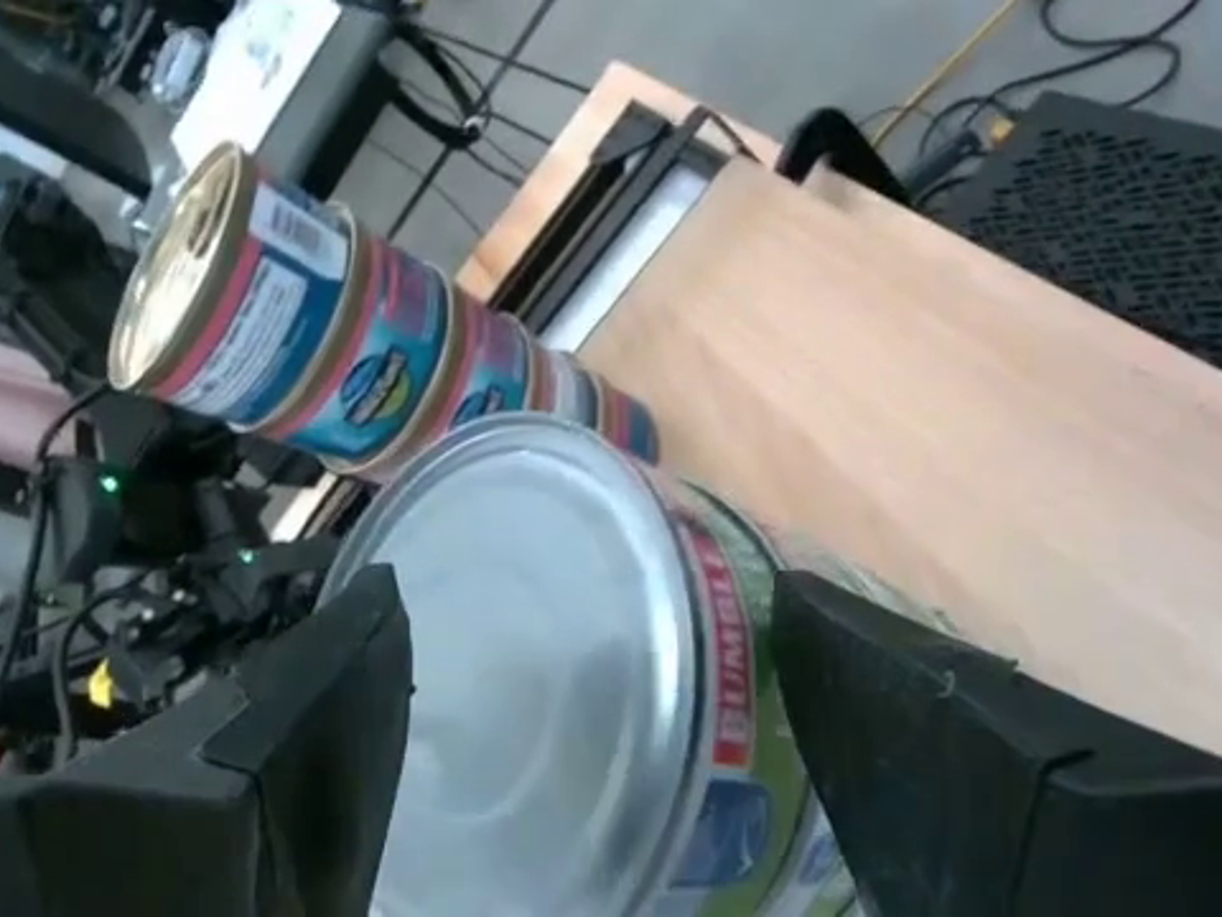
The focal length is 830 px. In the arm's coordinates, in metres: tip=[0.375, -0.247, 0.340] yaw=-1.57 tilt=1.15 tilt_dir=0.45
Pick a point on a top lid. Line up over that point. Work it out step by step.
Top lid: pixel (523, 625)
Going straight down, the gripper lands at: (612, 610)
Gap right in the image: about -0.016 m
Gap up in the image: about 0.003 m
Image right, in the arm's axes = (cos(yaw), sin(yaw)) = (cos(-1.57), sin(-1.57)) = (0.001, -1.000)
Image up, in the arm's axes = (-sin(yaw), cos(yaw)) = (1.000, 0.001)
Move = gap right * image right + gap up * image up = -0.016 * (0.001, -1.000) + 0.003 * (1.000, 0.001) = (0.003, 0.016) m
New position = tip + move = (0.375, -0.247) + (0.003, 0.016) = (0.378, -0.231) m
Distance to move = sqrt(0.003^2 + 0.016^2) = 0.016 m
Lined up before the move (within 0.02 m)? 0.016 < 0.02, so yes
